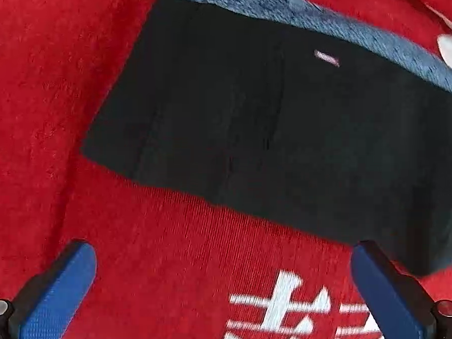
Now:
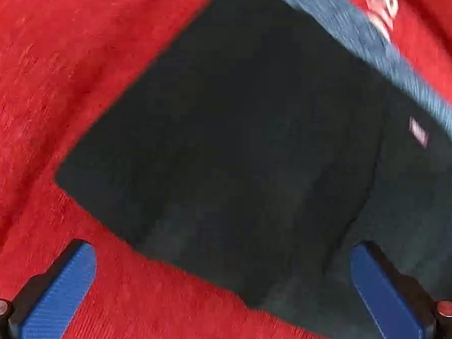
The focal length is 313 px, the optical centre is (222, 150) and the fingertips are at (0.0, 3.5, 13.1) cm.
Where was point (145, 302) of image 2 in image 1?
[155, 218]
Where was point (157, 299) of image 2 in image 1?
[162, 214]
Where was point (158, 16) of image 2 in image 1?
[125, 35]
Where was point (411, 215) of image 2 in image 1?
[343, 115]
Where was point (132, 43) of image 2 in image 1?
[113, 59]
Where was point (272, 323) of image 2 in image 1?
[243, 217]
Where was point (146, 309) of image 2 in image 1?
[157, 224]
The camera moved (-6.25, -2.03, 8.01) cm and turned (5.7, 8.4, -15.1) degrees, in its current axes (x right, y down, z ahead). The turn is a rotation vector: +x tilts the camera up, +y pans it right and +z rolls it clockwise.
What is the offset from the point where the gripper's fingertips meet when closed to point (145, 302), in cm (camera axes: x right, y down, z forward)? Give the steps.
In image 1: (155, 218)
Lens distortion: too large to triangulate
Depth by eye: about 14.1 cm
Right of the camera: about -3.9 cm
Down from the camera: about 7.7 cm
Offset = (right, down, depth) - fingertips = (-3.9, 7.7, 14.1) - (0.0, 3.5, 13.1) = (-3.9, 4.2, 1.0) cm
Would the fingertips close on that exact spot? no
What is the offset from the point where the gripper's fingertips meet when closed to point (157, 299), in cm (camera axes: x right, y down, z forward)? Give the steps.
In image 1: (162, 214)
Lens distortion: too large to triangulate
Depth by eye: about 14.3 cm
Right of the camera: about -3.3 cm
Down from the camera: about 7.5 cm
Offset = (right, down, depth) - fingertips = (-3.3, 7.5, 14.3) - (0.0, 3.5, 13.1) = (-3.3, 4.0, 1.2) cm
Would the fingertips close on that exact spot? no
